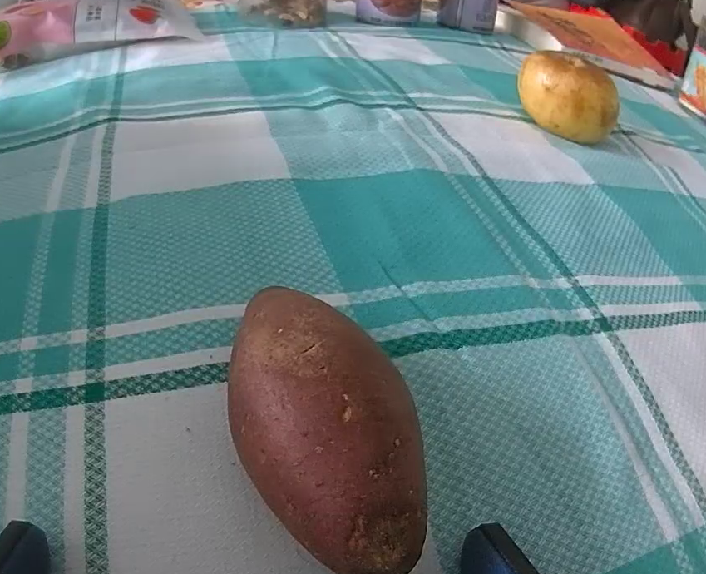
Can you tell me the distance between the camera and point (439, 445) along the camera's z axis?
12.9 centimetres

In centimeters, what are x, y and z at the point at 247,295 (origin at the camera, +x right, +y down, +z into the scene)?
(-3.3, 0.3, 15.9)

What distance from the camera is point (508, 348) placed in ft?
0.52

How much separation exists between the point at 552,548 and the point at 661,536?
0.130 feet

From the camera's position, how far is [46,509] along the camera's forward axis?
98mm

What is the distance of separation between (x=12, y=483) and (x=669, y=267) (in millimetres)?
274

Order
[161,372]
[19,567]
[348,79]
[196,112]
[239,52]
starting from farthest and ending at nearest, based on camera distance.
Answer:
[239,52]
[348,79]
[196,112]
[161,372]
[19,567]

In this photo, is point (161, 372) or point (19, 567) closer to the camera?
point (19, 567)

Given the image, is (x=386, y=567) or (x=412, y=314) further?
(x=412, y=314)

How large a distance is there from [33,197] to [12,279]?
2.19 inches

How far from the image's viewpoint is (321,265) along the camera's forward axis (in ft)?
0.57

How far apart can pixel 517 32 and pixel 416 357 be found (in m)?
0.54

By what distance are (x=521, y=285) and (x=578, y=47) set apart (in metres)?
0.45

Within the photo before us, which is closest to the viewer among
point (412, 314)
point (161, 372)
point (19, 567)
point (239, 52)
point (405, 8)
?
point (19, 567)

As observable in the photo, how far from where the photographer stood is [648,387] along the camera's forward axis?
0.16m

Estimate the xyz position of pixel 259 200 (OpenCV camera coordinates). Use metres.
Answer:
(-0.036, -0.034, 0.199)

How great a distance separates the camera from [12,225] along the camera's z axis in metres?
0.17

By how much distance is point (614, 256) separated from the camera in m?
0.21

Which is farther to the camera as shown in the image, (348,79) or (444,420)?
(348,79)

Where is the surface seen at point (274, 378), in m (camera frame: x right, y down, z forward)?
(-0.015, 0.018, 0.099)

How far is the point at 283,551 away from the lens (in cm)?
10.2

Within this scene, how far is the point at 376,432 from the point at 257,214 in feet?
0.39

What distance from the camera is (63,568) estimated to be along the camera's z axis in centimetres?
8.9
